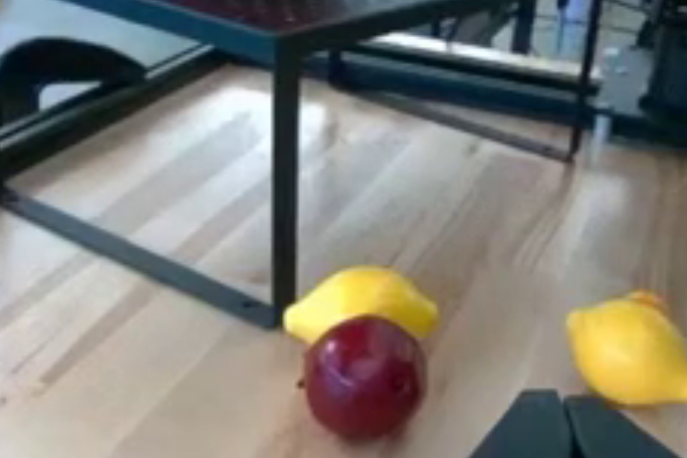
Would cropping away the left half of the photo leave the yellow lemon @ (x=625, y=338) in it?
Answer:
yes
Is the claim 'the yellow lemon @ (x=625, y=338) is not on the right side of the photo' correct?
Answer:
no
